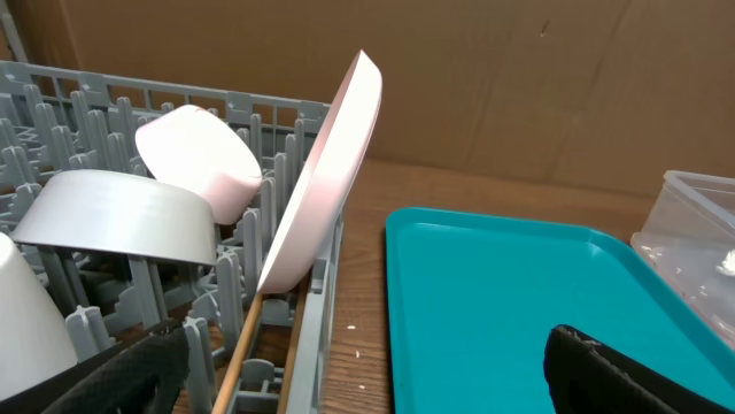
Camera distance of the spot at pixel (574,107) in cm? 56.2 cm.
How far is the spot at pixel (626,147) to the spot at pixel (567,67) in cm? 17.8 cm.
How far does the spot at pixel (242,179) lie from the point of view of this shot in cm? 32.5 cm.
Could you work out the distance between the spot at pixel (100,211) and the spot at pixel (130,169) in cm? 21.1 cm.
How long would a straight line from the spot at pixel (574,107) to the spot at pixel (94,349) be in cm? 62.8 cm.
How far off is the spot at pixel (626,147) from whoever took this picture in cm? 59.5 cm.
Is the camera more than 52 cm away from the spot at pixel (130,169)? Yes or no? No.
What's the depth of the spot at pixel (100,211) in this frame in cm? 20.4 cm.
